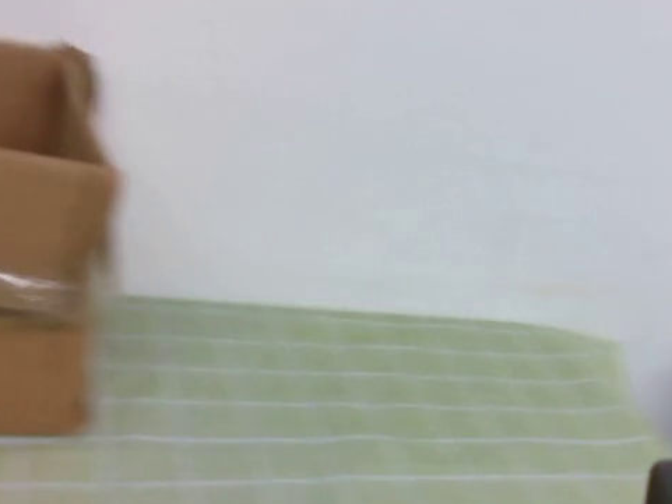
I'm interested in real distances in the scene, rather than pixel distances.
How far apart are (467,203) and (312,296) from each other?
0.159 meters

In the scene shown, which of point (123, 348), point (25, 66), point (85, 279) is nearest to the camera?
point (85, 279)

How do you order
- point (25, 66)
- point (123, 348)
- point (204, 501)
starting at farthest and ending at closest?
point (123, 348) → point (25, 66) → point (204, 501)

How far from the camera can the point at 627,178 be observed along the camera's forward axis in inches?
30.21

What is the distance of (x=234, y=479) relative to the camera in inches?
20.97

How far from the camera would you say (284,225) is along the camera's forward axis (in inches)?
27.84

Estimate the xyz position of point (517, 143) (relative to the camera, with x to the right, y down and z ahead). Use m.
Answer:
(0.155, -0.093, 0.723)

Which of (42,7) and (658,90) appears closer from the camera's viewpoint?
(42,7)

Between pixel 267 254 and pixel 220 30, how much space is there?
0.188 metres

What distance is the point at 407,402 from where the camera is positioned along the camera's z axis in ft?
2.160

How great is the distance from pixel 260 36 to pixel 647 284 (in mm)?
457

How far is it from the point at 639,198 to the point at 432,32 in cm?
26.8

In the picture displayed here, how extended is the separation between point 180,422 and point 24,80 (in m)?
0.252

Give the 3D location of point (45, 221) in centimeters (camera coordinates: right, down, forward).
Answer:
(-14.9, -1.5, 44.6)

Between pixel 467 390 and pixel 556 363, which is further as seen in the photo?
pixel 556 363

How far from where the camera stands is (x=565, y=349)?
0.807m

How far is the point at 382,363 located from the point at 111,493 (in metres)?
0.269

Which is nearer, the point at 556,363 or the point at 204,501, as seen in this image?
the point at 204,501

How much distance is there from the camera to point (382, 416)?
0.632 metres

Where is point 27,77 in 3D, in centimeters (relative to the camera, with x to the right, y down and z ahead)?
(-20.6, -11.6, 58.7)

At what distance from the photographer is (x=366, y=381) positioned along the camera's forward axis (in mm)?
671

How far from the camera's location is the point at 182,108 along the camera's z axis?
0.643 metres

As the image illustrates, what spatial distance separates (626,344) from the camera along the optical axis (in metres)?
0.864
